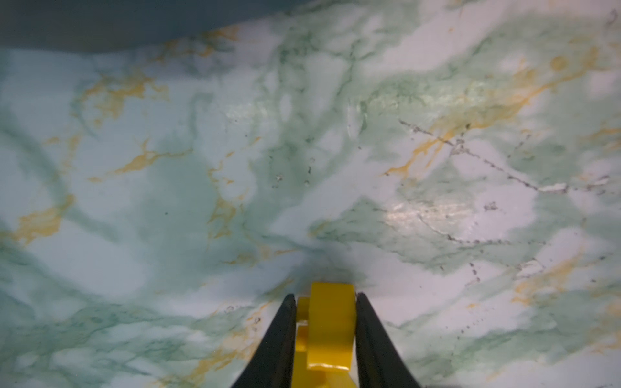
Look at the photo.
Where along the depth axis is the spot at pixel 257,326, counting from the camera (inches)? Just the number.
=> 4.3
Tell me whether the spot at pixel 455,16 is closer to the camera than the spot at pixel 549,233. Yes or no?
=> yes
Estimate the distance from the camera to the spot at pixel 103,182. In inches, please. Just the number.
=> 3.4
The spot at pixel 571,20 — depth (inches)? Just the number.
=> 2.7
Would you say the spot at pixel 395,173 lies more than 8.3 inches from where the camera is? Yes or no?
=> no
Estimate the real-world distance between the spot at pixel 455,16 and the spot at pixel 257,326. In inches, please. Just the number.
=> 5.7
